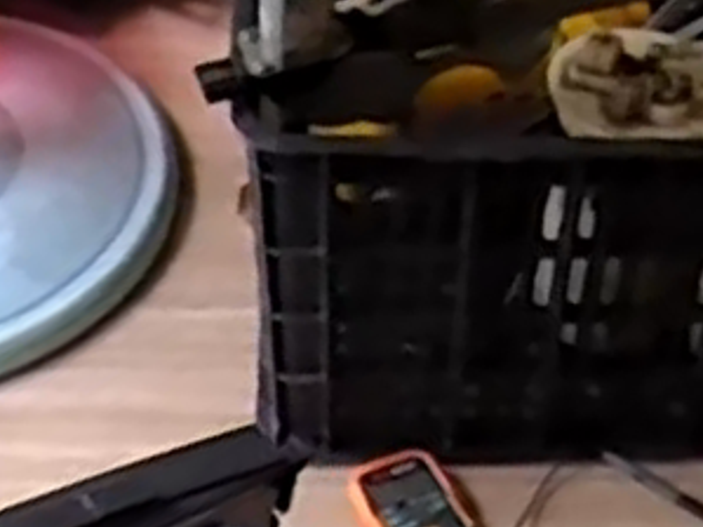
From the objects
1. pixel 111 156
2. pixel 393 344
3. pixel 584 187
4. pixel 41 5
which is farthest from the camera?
pixel 41 5

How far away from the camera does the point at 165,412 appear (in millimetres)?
1069

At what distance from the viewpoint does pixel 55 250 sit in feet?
3.62

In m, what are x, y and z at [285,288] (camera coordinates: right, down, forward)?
(-0.038, 0.015, 0.920)

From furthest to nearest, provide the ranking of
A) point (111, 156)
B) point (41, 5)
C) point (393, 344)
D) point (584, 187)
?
point (41, 5)
point (111, 156)
point (393, 344)
point (584, 187)

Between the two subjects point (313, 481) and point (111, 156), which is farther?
point (111, 156)

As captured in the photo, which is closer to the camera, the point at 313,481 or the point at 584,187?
the point at 584,187

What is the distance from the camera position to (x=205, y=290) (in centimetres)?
111.6

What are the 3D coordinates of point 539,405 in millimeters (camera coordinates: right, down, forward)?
(124, 94, 1019)

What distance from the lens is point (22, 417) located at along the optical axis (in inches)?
41.96

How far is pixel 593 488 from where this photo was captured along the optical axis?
1027mm

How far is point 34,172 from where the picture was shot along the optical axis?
1147mm

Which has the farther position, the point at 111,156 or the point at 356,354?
the point at 111,156

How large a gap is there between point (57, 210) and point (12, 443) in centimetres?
17.1

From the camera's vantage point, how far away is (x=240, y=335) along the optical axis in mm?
1087

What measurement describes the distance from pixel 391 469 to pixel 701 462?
8.43 inches

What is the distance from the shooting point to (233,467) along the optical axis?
0.29 m

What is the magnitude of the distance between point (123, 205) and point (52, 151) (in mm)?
76

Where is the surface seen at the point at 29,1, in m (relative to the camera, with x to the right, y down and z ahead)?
(-0.264, -0.215, 1.318)

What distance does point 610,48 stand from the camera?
0.94 m

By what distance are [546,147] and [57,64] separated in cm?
54.2

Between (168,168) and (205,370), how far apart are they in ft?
0.60

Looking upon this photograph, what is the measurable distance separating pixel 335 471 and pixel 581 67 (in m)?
0.31
